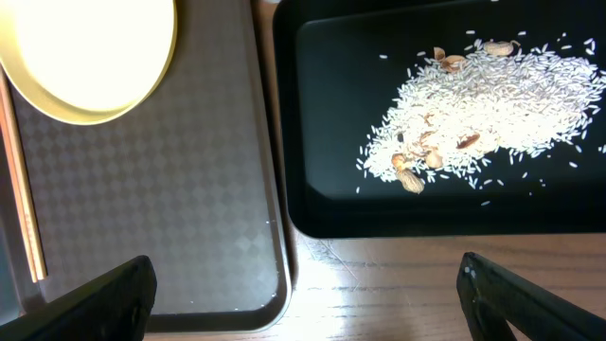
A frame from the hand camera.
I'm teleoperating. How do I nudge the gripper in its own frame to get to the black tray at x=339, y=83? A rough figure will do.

right 32 millimeters, up 29 millimeters and forward 196 millimeters

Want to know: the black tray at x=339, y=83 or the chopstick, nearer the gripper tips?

the black tray

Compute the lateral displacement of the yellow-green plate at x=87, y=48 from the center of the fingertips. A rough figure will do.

left 206 millimeters

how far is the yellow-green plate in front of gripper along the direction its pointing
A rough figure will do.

240 millimeters

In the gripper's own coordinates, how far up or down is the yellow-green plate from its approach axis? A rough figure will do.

up 55 millimeters

